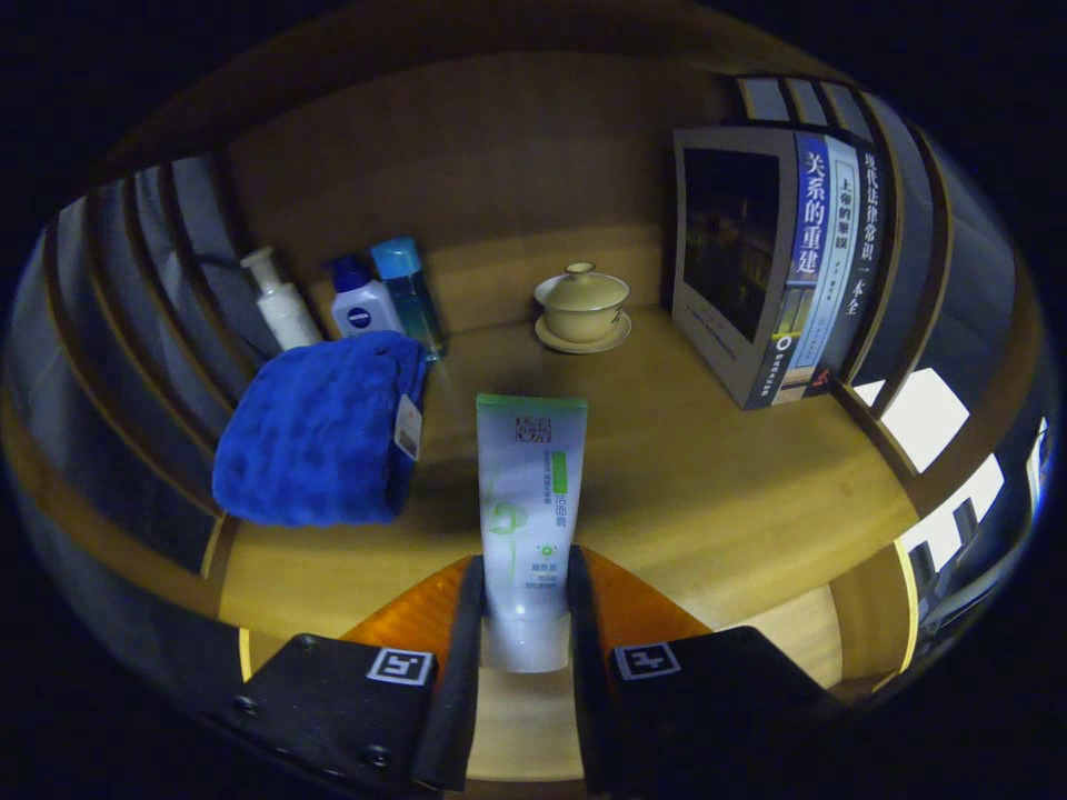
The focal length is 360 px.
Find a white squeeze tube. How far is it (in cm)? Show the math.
Pixel: (530, 522)
Endpoints: (481, 532), (572, 537)
Size in the image = sqrt((572 - 481)^2 + (537 - 532)^2) = 91 px
Actual size ≈ 3.2 cm
Depth = focal length * actual size / size in the image = 360 * 3.2 / 91 = 12.7 cm
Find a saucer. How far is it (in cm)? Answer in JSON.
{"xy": [582, 347], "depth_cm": 33.1}
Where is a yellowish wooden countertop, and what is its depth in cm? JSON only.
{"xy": [694, 489], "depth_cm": 22.4}
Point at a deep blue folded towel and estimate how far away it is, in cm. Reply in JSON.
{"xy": [316, 427], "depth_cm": 23.2}
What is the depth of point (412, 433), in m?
0.274
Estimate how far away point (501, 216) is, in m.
0.311
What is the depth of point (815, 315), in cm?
19.0
